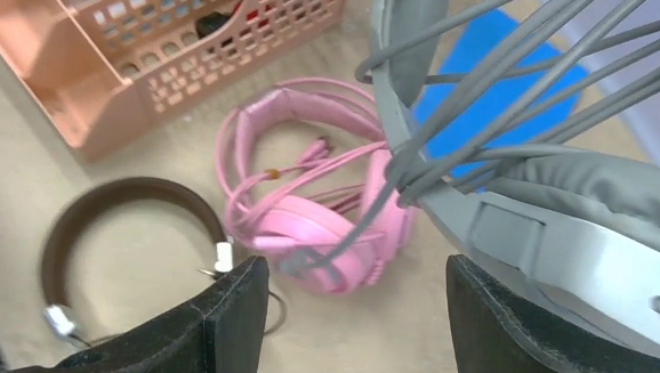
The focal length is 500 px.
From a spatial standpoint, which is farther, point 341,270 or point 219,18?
point 219,18

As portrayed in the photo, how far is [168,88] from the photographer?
0.467m

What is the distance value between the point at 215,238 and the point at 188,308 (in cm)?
34.4

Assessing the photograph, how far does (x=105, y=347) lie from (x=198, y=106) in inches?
18.23

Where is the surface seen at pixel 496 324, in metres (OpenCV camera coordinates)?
(0.031, 0.026, 0.090)

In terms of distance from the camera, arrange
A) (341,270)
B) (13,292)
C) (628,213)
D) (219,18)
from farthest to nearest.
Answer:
(219,18) > (13,292) > (341,270) > (628,213)

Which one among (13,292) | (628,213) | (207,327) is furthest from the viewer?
(13,292)

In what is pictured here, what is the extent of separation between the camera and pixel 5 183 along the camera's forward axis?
0.466 metres

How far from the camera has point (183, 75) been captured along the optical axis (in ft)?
1.533

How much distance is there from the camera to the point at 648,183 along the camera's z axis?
0.116 meters

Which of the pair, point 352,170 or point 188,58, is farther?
point 352,170

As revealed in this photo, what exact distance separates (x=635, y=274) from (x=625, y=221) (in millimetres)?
13

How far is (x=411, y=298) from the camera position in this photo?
1.599 ft

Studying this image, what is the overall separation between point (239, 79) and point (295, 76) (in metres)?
0.060

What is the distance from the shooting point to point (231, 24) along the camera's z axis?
0.450 metres

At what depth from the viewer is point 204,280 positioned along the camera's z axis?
1.519 feet

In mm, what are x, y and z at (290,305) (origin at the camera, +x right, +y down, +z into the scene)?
(-37, 112, 467)

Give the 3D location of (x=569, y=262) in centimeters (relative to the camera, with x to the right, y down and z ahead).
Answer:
(6.1, 1.9, 12.2)

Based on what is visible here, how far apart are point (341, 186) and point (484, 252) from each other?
1.215 ft

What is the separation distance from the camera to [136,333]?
90 millimetres

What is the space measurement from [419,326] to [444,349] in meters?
0.033

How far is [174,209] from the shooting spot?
1.577 ft

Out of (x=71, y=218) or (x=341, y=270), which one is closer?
(x=341, y=270)
